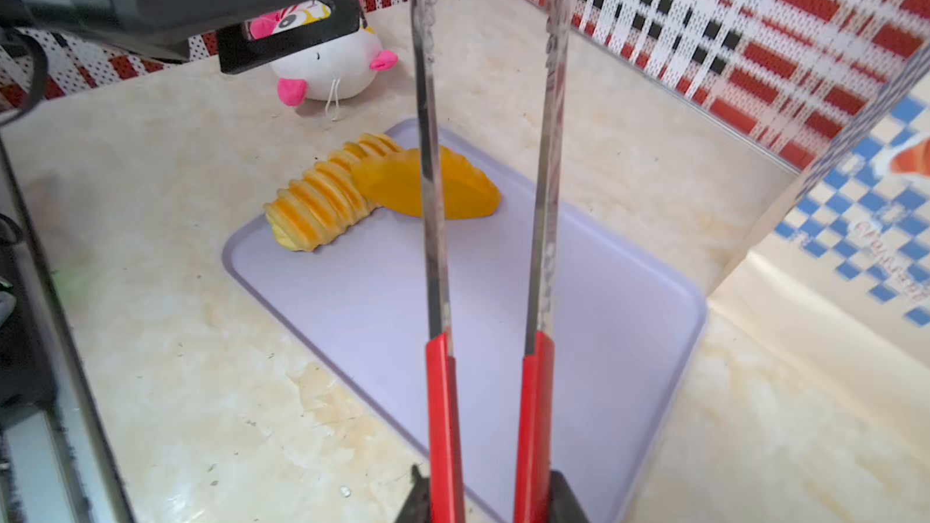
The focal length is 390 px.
If the gripper pushed the long yellow-orange toy loaf sideways away from itself, which way would the long yellow-orange toy loaf slide, left or right, from the camera's view? Answer: left
From which side should air be blown at the long yellow-orange toy loaf to move it toward the photo's middle, right or left? Answer: left
